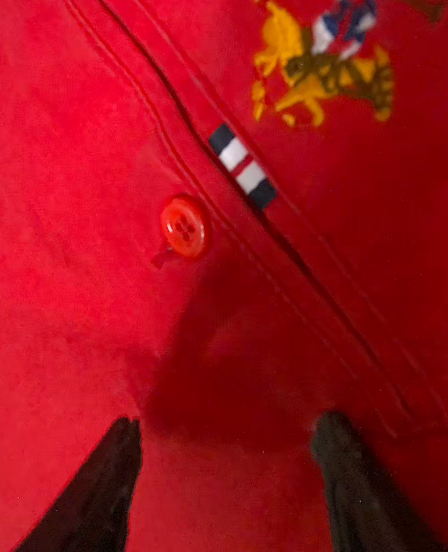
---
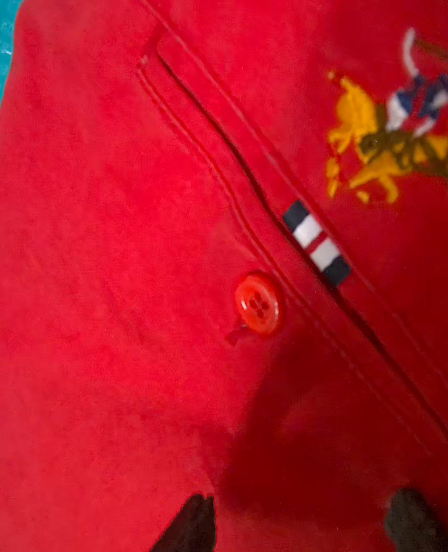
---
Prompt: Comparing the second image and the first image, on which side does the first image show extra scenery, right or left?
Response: right

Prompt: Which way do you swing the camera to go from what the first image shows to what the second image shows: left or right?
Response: left

